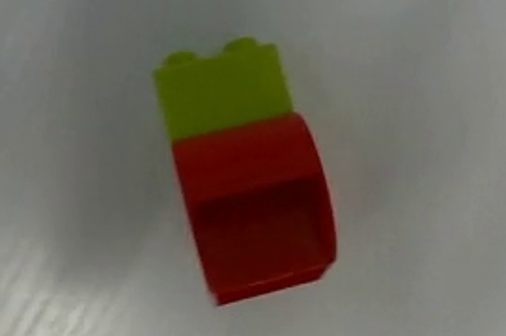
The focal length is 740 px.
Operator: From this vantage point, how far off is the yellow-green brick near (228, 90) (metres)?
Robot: 0.181 metres
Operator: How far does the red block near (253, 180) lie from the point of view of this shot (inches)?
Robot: 6.5 inches
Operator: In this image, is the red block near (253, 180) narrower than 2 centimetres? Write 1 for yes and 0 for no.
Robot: 0
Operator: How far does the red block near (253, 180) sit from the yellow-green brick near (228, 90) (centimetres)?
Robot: 3.0 centimetres
